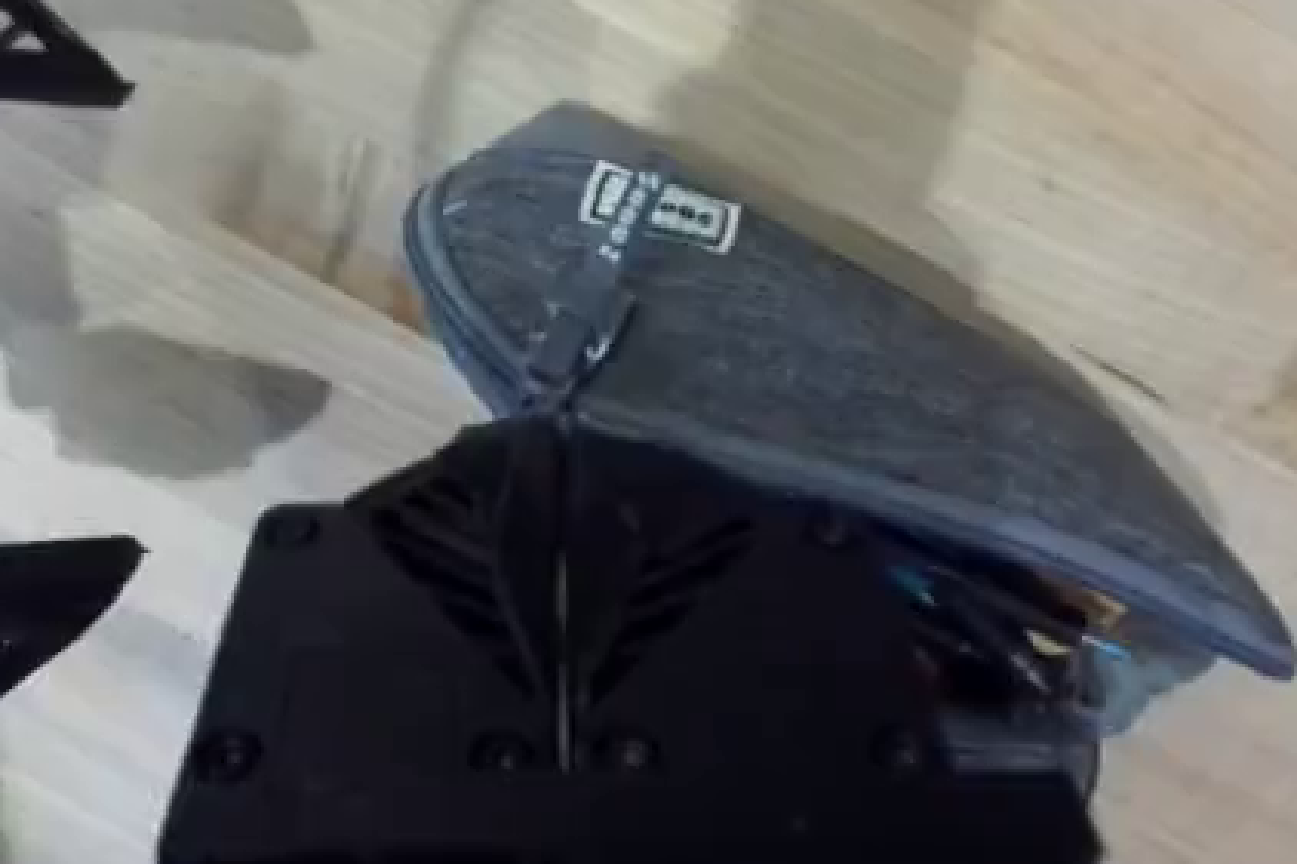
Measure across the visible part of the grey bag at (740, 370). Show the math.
Real span ~ 22.5 cm
Edges: (424, 189), (1272, 675)
Span in the image = sqrt((1272 - 424)**2 + (675 - 189)**2) = 977 px
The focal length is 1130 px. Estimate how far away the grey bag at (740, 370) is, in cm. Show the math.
Depth = focal length * real span / span in the image = 1130 * 22.5 / 977 = 26.0 cm
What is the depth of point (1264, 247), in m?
0.292
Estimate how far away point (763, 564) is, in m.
0.139
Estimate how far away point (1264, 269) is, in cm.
29.4
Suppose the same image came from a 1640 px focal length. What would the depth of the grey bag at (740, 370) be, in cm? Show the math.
Depth = focal length * real span / span in the image = 1640 * 22.5 / 977 = 37.8 cm
